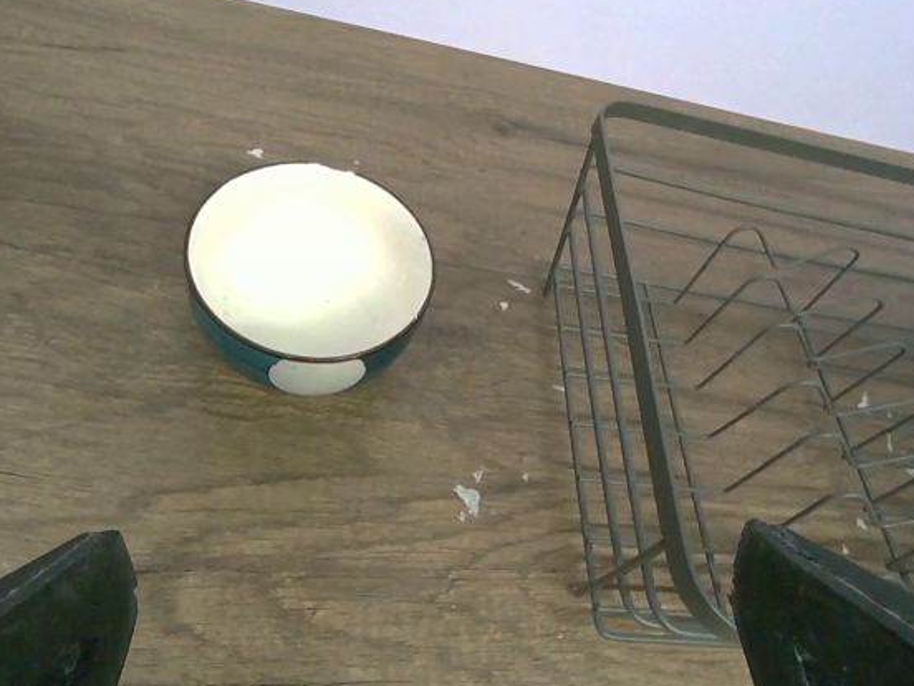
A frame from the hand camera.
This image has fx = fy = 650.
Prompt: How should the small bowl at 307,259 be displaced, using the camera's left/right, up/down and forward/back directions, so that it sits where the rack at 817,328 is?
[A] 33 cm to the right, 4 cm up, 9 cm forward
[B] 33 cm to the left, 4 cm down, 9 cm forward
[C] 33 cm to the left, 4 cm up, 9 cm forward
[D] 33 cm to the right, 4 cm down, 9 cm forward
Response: [D]

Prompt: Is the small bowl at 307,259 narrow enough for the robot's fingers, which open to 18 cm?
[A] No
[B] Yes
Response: [B]

